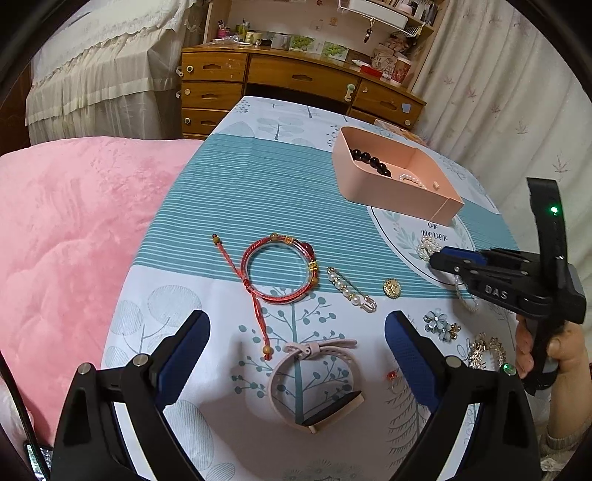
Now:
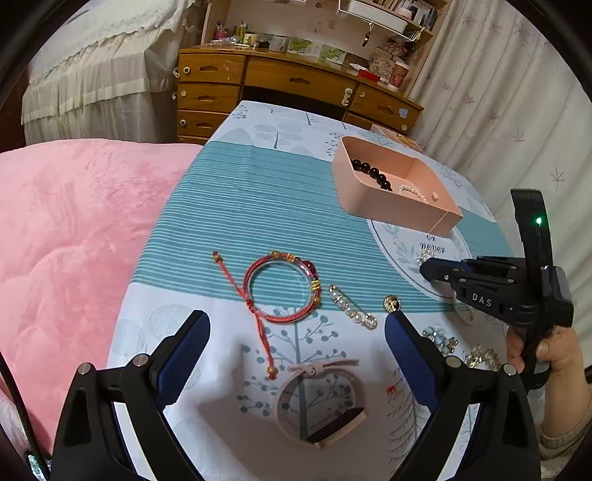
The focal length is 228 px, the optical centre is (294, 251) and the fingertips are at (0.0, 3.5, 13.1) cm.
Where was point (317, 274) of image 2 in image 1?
[315, 256]
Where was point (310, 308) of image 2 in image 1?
[307, 288]
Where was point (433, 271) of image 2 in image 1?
[443, 263]
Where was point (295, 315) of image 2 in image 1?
[292, 295]
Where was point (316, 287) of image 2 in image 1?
[314, 268]
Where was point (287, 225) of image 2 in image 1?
[286, 210]
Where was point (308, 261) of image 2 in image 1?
[306, 243]
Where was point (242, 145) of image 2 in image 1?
[244, 137]
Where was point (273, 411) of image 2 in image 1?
[267, 392]
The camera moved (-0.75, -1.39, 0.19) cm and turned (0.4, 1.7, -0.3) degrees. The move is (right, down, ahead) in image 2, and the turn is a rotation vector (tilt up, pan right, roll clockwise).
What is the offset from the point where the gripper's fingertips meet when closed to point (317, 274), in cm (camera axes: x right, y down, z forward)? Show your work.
In image 1: (315, 256)
Lens distortion: small
With the camera's turn undone = (315, 256) rotated by (-0.4, -1.7, 0.3) degrees = (308, 258)
Disparity in y = 258 - 274 = -16 px
Pixels from centre = 258 - 251 = 7 px
Depth = (focal length · move down - pixels from centre · move ahead) / disparity = (228 · (-1.39) - 7 · 0.19) / (-16) = (-316.92 - 1.33) / (-16) = -318.25 / (-16) = 19.9 cm
Right of the camera = (x - centre x) · depth / focal length = (317 - 294) · 19.9 / 228 = 2.0 cm
Down from the camera = (y - centre y) · depth / focal length = (274 - 251) · 19.9 / 228 = 2.0 cm
From the fingertips = (right, down, depth) - fingertips = (2.0, 2.0, 19.9) - (0.0, 3.5, 13.1) = (2.0, -1.5, 6.8) cm
Between the fingers? no
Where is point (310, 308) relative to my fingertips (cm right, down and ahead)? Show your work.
In image 1: (307, 288)
Lens distortion: small
With the camera's turn undone = (307, 288) rotated by (-0.4, -1.7, 0.3) degrees = (300, 290)
Disparity in y = 290 - 308 = -18 px
Pixels from centre = 290 - 251 = 39 px
Depth = (focal length · move down - pixels from centre · move ahead) / disparity = (228 · (-1.39) - 39 · 0.19) / (-18) = (-316.92 - 7.41) / (-18) = -324.33 / (-18) = 18.0 cm
Right of the camera = (x - centre x) · depth / focal length = (310 - 294) · 18.0 / 228 = 1.3 cm
Down from the camera = (y - centre y) · depth / focal length = (308 - 251) · 18.0 / 228 = 4.5 cm
From the fingertips = (right, down, depth) - fingertips = (1.3, 4.5, 18.0) - (0.0, 3.5, 13.1) = (1.3, 1.0, 4.9) cm
Between the fingers? no
